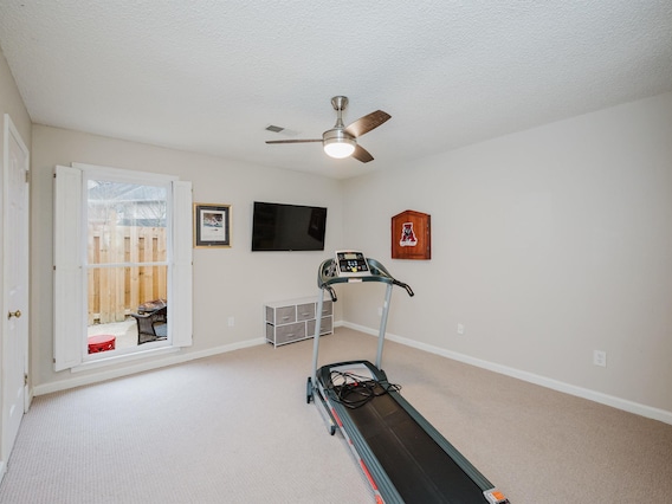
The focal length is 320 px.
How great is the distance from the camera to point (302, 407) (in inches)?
110

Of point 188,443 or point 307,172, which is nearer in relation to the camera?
point 188,443

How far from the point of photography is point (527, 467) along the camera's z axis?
201 centimetres

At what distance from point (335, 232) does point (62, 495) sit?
437 cm

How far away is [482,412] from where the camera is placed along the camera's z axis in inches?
106

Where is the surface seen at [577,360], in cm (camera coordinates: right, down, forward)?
(225, 101, 295)

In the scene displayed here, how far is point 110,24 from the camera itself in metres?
1.74

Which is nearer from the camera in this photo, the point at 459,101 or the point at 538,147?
the point at 459,101

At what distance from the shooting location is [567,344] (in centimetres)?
302

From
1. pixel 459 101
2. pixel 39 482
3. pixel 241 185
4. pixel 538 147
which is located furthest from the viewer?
pixel 241 185

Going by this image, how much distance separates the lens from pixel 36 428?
98.4 inches

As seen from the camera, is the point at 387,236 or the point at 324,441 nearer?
the point at 324,441

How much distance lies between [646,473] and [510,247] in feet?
6.69

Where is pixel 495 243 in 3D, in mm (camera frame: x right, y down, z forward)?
(1774, -99, 3539)

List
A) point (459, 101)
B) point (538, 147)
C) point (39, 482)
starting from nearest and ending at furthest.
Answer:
1. point (39, 482)
2. point (459, 101)
3. point (538, 147)

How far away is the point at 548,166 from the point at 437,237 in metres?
1.43

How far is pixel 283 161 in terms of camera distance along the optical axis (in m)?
4.45

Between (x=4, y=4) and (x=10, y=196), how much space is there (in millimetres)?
1203

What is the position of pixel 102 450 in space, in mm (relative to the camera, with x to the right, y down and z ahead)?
(-1620, 1374, 2231)

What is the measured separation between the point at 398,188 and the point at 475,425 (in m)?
3.14

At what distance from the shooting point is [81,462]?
6.92 ft

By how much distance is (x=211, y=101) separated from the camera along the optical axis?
2.63m

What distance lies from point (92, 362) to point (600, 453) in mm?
4519
